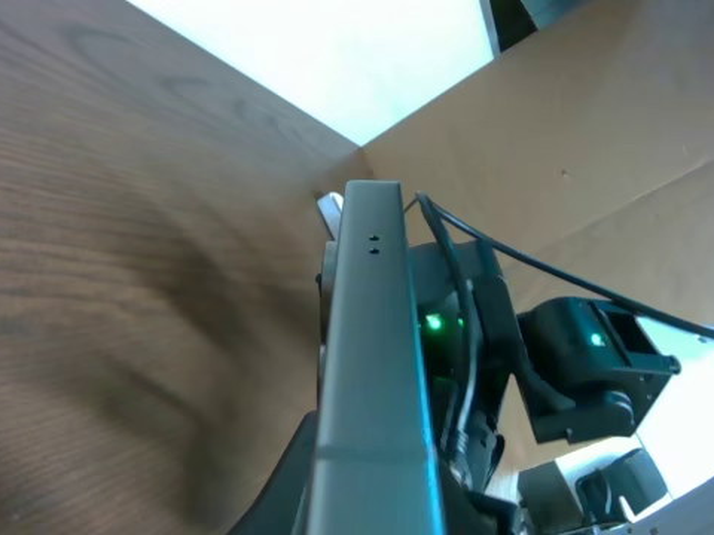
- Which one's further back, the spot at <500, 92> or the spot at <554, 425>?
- The spot at <500, 92>.
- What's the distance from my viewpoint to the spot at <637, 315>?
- About 30.6 centimetres.
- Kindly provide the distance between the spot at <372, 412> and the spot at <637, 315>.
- About 29.5 centimetres.
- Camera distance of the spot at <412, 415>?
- About 7.2 centimetres.
